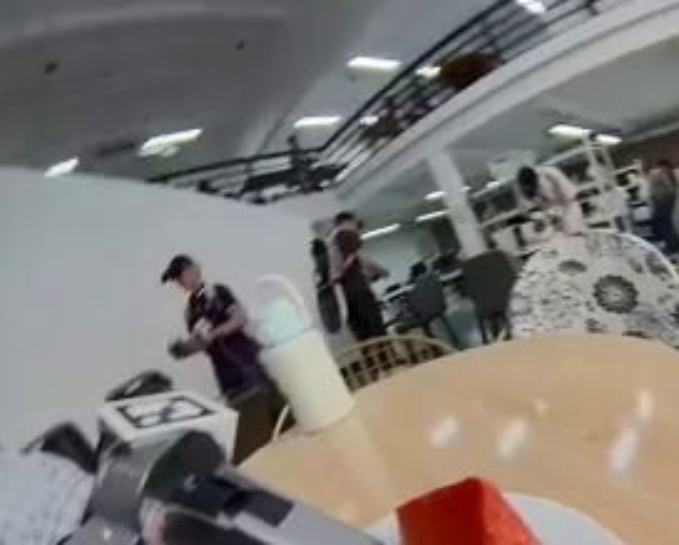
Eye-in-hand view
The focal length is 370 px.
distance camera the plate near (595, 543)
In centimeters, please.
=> 11.5 cm.
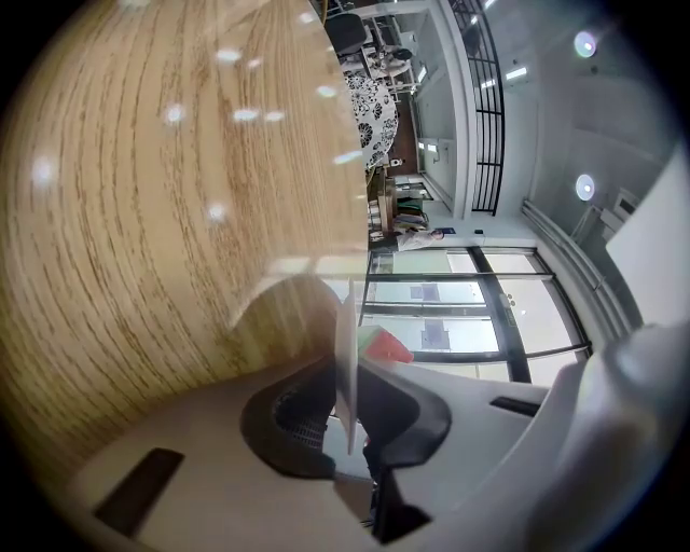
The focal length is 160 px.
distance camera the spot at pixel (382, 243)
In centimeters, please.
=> 309.6 cm.
